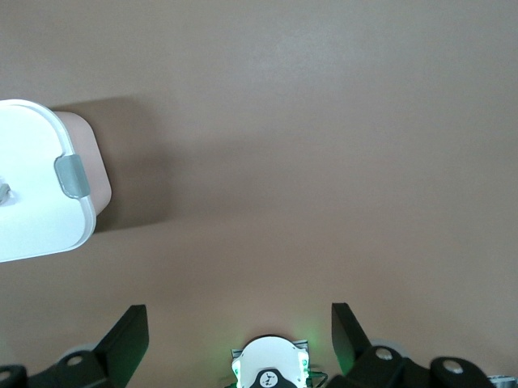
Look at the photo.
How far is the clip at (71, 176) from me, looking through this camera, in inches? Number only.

18.1

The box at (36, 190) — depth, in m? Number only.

0.464

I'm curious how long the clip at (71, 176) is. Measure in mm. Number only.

66

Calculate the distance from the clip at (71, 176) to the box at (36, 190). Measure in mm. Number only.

59

